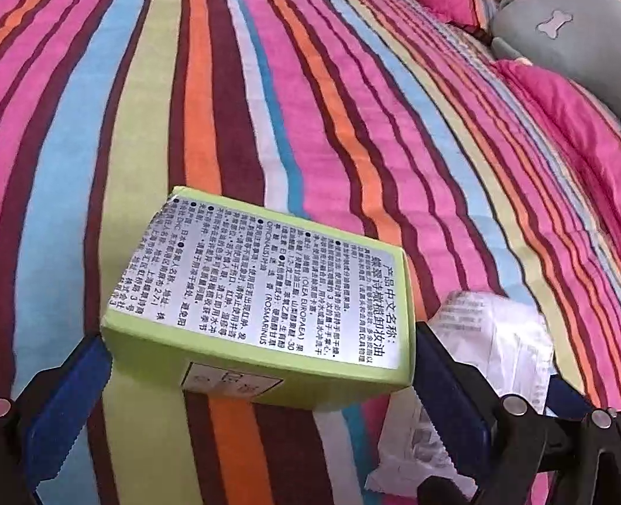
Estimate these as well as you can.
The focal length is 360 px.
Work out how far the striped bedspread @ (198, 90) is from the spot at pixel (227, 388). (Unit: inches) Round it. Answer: 7 in.
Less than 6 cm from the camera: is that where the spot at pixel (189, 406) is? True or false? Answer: False.
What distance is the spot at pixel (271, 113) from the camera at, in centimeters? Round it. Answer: 21 cm.
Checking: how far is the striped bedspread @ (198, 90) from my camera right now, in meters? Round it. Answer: 0.20 m.
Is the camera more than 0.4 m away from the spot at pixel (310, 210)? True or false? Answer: False.
